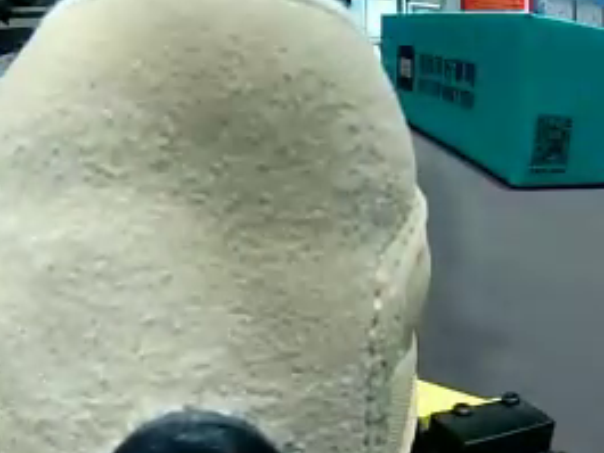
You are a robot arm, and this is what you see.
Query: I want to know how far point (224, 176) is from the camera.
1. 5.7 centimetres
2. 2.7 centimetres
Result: 1
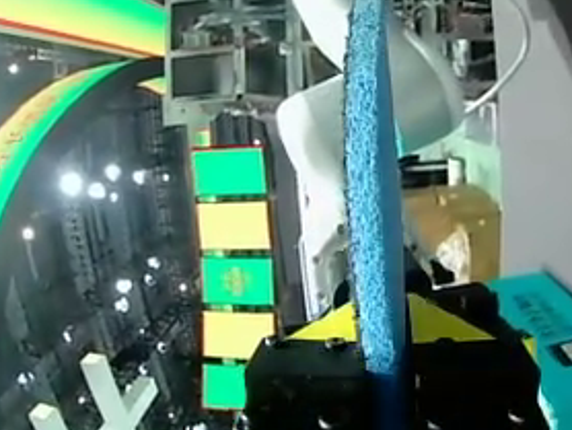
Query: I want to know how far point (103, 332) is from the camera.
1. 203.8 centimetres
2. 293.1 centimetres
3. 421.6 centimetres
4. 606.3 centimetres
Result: 4
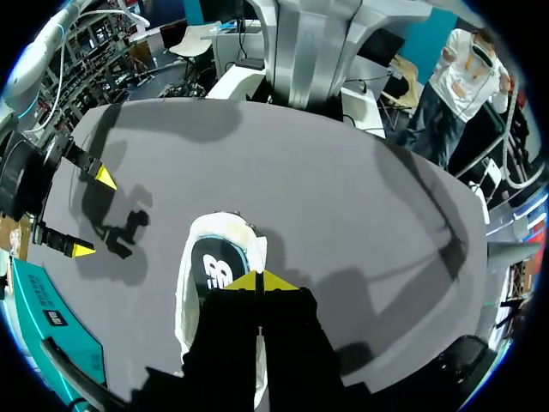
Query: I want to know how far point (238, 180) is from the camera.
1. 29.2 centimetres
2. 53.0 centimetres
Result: 1
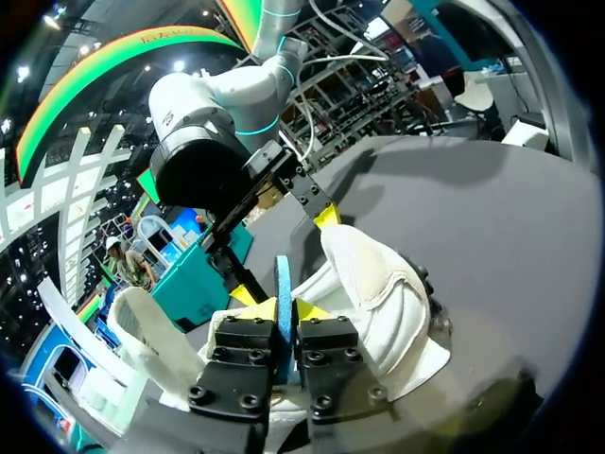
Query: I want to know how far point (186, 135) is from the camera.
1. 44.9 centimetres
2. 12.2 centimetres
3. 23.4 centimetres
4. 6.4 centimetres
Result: 2
